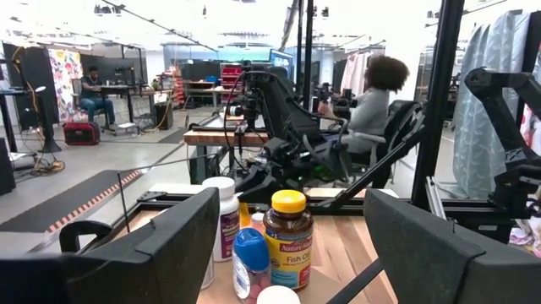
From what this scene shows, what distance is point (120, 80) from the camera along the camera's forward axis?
16.618 feet

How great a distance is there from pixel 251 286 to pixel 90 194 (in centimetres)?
299.5

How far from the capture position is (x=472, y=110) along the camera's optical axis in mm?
2704

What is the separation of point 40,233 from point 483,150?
3820 mm

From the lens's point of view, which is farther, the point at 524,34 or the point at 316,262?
the point at 524,34

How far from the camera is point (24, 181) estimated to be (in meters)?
3.00

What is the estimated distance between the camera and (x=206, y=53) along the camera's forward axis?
515.0cm

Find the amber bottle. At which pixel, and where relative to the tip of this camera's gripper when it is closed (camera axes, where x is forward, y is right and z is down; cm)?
(287, 239), offset (26.2, 1.1, 9.7)

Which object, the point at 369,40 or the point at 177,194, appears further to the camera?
the point at 369,40

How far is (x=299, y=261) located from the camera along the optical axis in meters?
0.39

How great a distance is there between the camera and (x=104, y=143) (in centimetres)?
458.1

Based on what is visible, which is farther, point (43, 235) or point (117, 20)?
point (117, 20)

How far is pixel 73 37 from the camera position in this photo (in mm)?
4835

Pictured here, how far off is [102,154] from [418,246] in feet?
15.23

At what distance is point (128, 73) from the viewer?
507.4 centimetres

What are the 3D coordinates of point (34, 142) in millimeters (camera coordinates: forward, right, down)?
(3898, -3434, -168)

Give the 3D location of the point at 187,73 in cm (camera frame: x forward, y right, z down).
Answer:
(520.0, -162.3, -152.8)

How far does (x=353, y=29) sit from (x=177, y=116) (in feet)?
12.15
